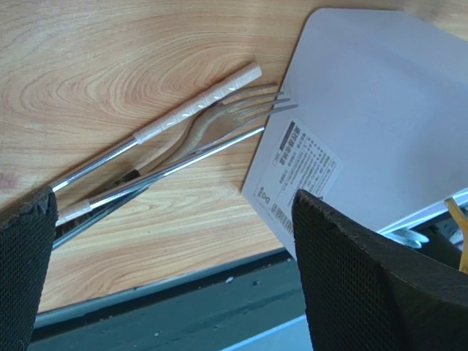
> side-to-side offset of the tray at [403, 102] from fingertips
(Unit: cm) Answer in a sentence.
The lateral offset of the tray at [403, 102] from the gripper fingertips is 10.8 centimeters right.
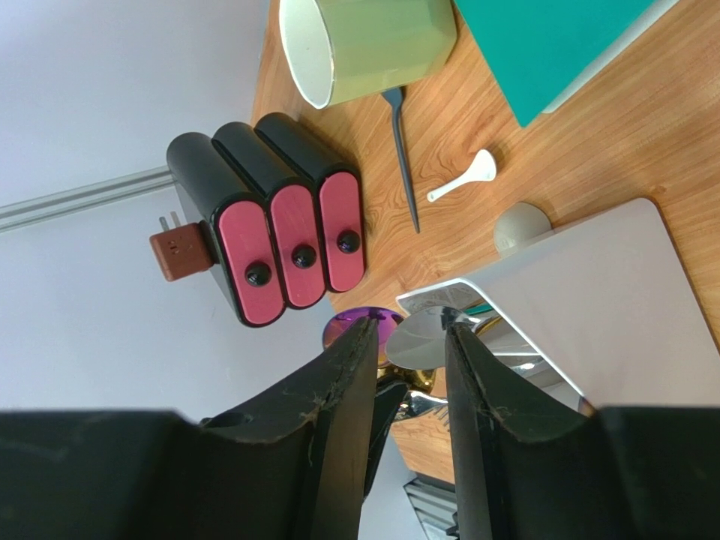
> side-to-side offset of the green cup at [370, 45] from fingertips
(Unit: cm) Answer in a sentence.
The lateral offset of the green cup at [370, 45] from the gripper fingertips is 2.6 centimeters left.
